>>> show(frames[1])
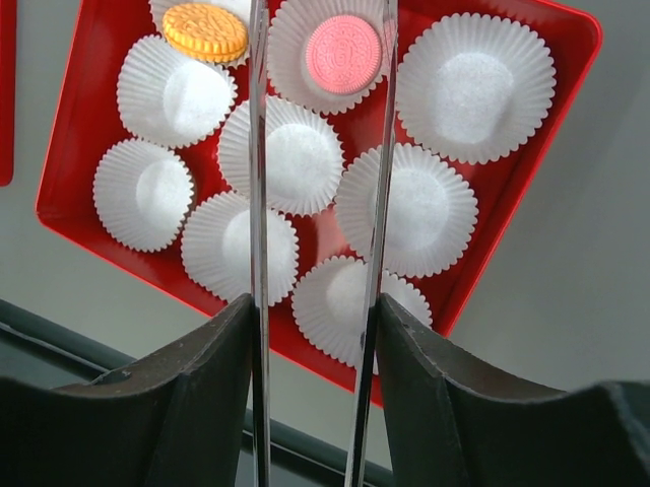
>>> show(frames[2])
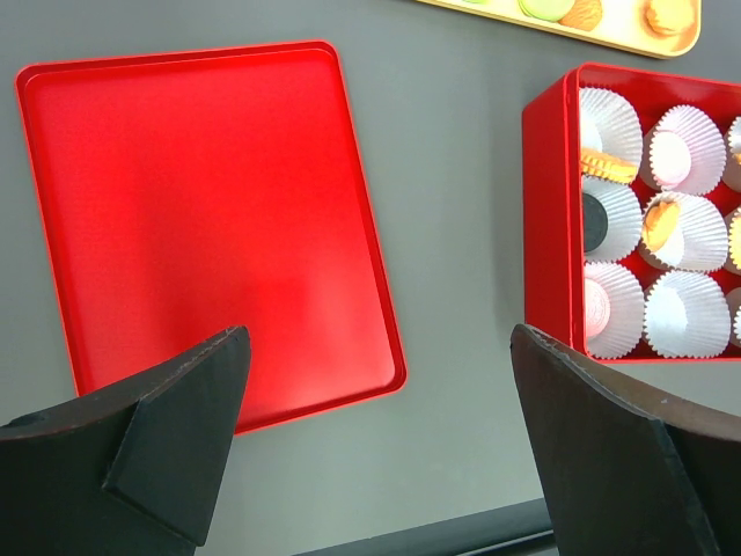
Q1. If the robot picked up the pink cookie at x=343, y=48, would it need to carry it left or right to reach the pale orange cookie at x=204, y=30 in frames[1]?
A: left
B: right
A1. A

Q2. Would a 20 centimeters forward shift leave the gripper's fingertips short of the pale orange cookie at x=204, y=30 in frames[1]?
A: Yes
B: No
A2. B

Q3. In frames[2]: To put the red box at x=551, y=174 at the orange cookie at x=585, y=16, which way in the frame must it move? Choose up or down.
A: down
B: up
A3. B

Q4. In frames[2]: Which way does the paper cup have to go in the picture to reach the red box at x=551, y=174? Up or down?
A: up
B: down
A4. A

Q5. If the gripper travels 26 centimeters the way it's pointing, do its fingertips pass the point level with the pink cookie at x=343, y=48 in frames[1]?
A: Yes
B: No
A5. A

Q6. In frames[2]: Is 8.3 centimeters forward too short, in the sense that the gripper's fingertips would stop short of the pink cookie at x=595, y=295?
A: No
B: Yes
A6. B

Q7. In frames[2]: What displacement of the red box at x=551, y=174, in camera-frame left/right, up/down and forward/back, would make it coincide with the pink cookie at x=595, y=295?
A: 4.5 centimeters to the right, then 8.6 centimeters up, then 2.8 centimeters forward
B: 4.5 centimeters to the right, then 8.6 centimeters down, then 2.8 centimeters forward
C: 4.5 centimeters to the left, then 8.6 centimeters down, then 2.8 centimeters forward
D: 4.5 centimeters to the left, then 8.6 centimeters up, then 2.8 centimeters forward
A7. B

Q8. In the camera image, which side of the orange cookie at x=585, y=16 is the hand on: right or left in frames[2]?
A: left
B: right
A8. A

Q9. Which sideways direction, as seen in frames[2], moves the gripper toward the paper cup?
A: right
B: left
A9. A

